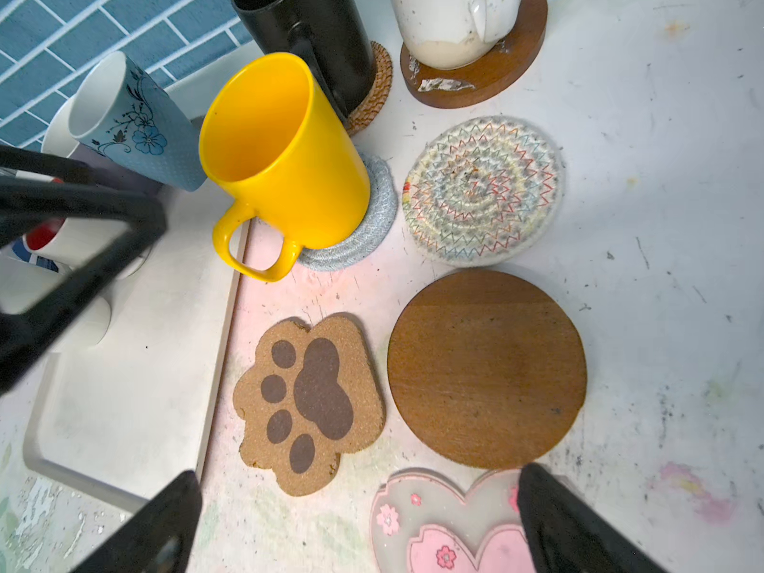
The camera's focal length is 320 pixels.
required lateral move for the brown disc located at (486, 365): Right.
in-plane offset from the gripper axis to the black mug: Left: 2.8 centimeters and up: 14.4 centimeters.
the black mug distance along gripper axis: 21.9 centimeters.
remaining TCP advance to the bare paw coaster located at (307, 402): 11.8 centimeters.
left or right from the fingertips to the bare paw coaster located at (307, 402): Left.
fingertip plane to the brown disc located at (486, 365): 9.1 centimeters.
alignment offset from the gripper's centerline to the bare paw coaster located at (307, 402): Left: 3.3 centimeters and down: 8.2 centimeters.
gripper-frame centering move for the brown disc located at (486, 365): Right: 7.9 centimeters and down: 3.0 centimeters.
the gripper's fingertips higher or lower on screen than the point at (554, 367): Lower.
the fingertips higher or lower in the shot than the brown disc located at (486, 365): Lower.
